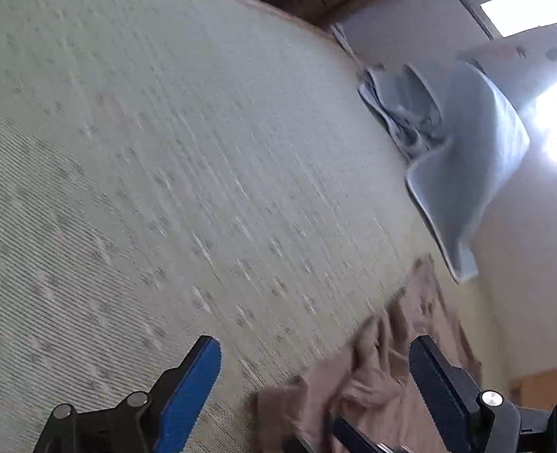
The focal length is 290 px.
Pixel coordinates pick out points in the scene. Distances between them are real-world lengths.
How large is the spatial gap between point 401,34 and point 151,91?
115.2cm

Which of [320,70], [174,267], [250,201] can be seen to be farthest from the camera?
[320,70]

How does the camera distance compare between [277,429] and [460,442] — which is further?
[277,429]

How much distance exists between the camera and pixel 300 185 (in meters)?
0.349

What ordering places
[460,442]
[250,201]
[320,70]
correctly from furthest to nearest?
1. [320,70]
2. [250,201]
3. [460,442]

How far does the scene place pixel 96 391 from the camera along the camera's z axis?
0.127 meters

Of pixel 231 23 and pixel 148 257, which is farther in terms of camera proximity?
pixel 231 23

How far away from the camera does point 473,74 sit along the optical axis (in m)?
0.673

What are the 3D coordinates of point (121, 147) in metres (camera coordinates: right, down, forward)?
(-0.128, -0.066, 0.205)

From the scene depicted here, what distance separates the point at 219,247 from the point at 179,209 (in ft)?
0.147

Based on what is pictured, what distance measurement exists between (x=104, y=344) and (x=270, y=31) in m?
0.581

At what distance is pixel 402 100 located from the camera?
77.1 centimetres

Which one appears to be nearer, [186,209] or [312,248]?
[186,209]

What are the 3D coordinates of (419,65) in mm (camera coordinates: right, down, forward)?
(437, -543, 761)

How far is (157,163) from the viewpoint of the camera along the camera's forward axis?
0.733ft

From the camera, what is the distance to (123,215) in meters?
0.188

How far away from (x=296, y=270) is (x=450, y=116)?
0.782 meters

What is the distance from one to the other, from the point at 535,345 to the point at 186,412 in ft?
5.641

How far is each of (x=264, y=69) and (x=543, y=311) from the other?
61.19 inches

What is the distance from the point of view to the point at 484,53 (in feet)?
2.364

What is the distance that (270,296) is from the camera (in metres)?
0.250

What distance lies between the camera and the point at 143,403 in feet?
0.218

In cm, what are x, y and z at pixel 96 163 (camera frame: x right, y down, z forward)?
(-13.9, -5.0, 18.5)
